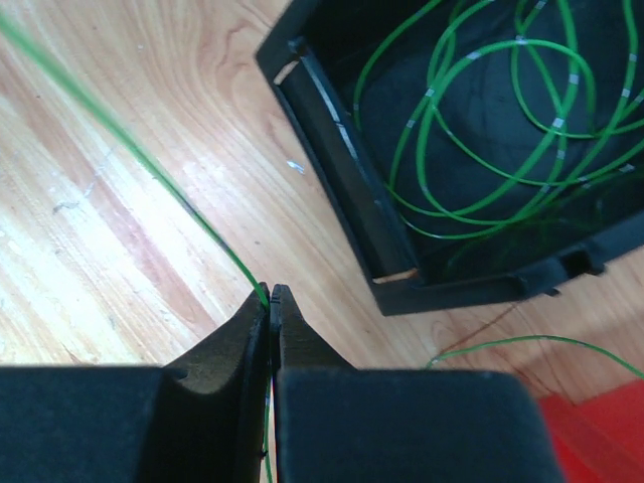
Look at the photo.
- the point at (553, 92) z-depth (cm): 19.6
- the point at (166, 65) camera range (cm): 20.4
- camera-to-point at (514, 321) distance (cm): 20.9
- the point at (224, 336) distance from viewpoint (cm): 9.5
